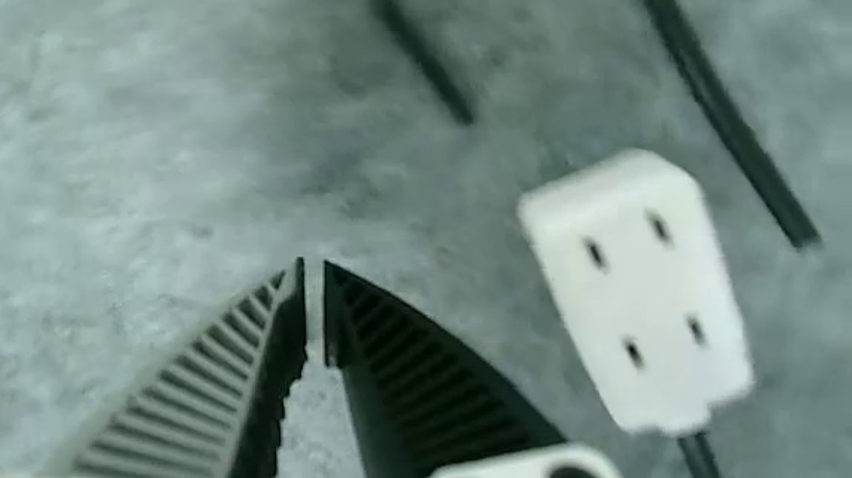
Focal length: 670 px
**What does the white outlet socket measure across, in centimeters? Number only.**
3.0

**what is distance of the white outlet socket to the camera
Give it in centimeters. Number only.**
12.0

